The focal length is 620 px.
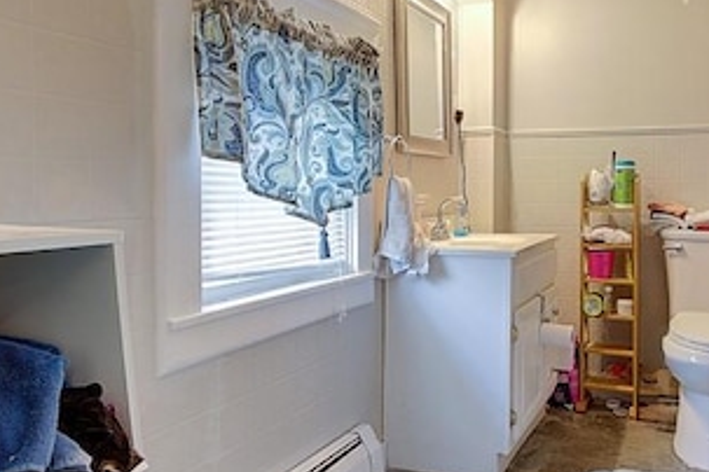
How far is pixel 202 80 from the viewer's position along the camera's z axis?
5.04 feet

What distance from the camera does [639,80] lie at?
9.92ft

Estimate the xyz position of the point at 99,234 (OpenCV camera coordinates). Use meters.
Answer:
(-0.32, 0.00, 0.85)

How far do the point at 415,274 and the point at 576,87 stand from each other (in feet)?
5.11

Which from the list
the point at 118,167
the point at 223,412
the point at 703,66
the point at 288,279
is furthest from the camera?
the point at 703,66

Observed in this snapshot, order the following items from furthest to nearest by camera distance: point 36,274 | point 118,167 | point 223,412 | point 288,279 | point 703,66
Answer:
point 703,66 > point 288,279 > point 223,412 > point 118,167 > point 36,274

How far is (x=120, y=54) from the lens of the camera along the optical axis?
1.41 metres

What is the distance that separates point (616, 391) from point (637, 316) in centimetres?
38

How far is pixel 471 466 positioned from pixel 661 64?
7.13 ft

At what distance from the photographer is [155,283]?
151 centimetres

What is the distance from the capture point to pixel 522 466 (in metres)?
2.36

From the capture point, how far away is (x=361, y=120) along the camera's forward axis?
2.12m

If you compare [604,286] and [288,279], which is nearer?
[288,279]

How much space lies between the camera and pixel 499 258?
2.20 metres

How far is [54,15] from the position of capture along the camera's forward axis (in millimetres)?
1277

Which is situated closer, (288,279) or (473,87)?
(288,279)

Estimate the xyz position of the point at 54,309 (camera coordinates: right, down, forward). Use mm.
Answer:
(-404, 100, 940)

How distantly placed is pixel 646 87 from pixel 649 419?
1644mm

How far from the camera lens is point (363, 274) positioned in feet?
7.51

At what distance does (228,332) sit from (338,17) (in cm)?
111

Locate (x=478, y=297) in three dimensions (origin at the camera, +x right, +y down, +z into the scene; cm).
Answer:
(47, 23, 225)

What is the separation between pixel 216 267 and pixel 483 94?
1.94 meters
